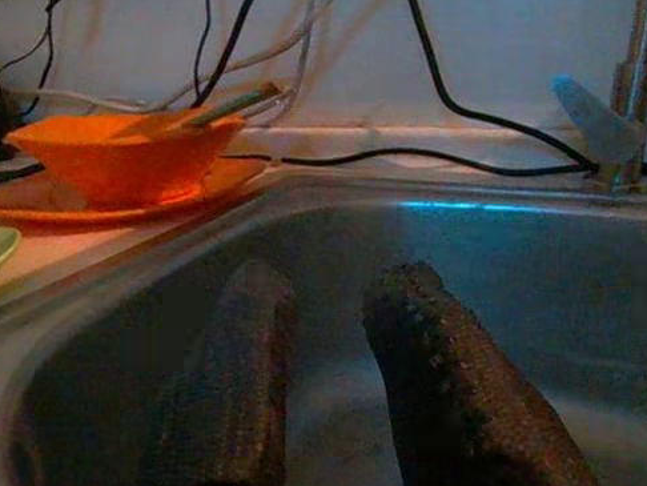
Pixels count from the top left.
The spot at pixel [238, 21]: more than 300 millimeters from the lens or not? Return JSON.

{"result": true}

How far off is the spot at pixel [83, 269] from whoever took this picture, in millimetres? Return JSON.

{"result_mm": 284}

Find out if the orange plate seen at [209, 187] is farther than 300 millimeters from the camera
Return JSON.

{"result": true}

